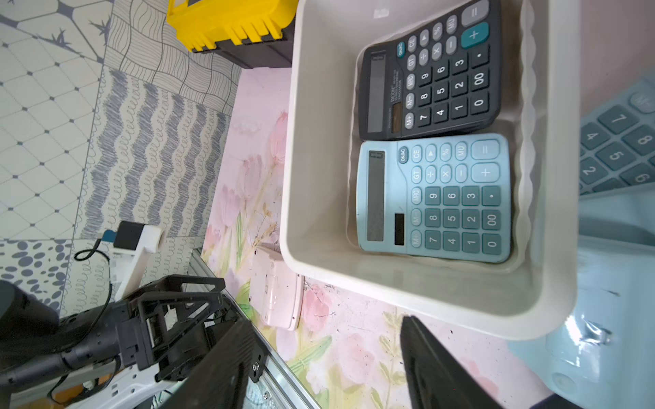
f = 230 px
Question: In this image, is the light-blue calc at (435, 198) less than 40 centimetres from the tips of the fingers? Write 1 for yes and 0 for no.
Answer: 1

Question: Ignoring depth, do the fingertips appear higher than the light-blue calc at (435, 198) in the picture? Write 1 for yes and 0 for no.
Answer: 0

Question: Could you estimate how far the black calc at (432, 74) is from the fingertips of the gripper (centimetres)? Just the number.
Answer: 26.1

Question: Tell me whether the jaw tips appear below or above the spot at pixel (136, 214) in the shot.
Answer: below

